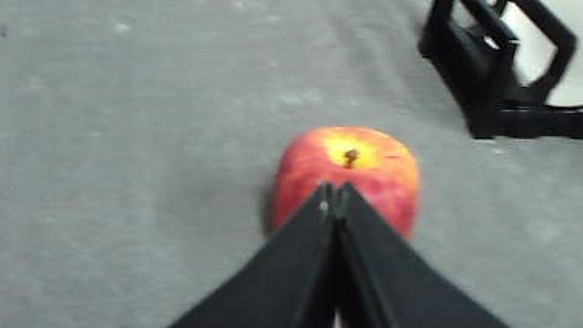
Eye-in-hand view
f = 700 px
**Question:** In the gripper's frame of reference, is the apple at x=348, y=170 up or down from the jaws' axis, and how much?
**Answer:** Down: 8.9 centimeters

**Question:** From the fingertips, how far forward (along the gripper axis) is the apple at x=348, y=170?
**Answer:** Approximately 17.3 centimeters

